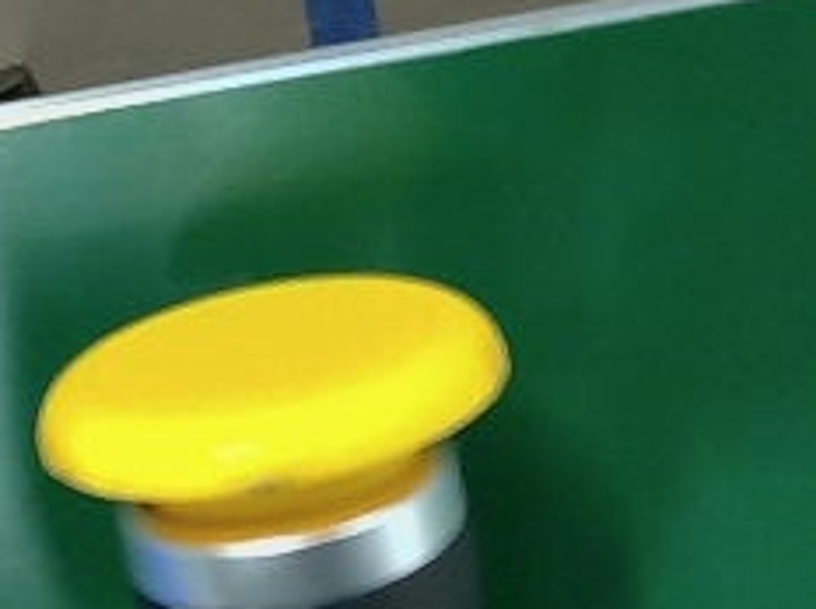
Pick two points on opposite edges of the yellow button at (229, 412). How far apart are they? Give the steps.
True size ~ 4.2 cm
Endpoints: (39, 436), (504, 378)
Size in the image = sqrt((504 - 39)**2 + (436 - 378)**2) = 469 px
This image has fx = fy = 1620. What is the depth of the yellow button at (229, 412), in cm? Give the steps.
Distance from the camera = focal length * true size / size in the image = 1620 * 4.2 / 469 = 14.5 cm
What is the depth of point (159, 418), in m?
0.137
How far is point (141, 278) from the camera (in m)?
0.171
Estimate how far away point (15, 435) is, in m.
0.174
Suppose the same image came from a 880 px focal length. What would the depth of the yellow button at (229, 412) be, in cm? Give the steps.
Distance from the camera = focal length * true size / size in the image = 880 * 4.2 / 469 = 7.9 cm
